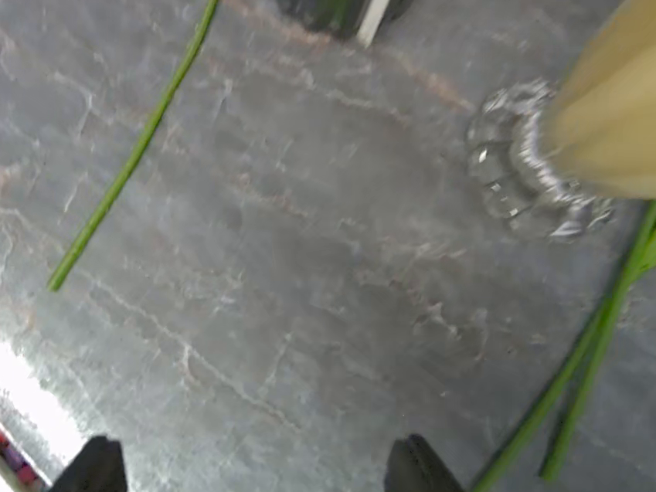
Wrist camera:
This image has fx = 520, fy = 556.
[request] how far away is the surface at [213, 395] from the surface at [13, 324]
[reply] Roughly 110 mm in a straight line.
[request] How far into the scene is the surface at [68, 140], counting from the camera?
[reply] Its depth is about 272 mm.
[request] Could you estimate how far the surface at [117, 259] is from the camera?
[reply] Estimated at 272 mm.
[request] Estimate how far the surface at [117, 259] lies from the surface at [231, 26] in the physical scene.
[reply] roughly 146 mm
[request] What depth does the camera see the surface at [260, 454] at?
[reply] The surface at [260, 454] sits about 279 mm away.
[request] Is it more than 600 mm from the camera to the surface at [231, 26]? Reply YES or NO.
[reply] NO
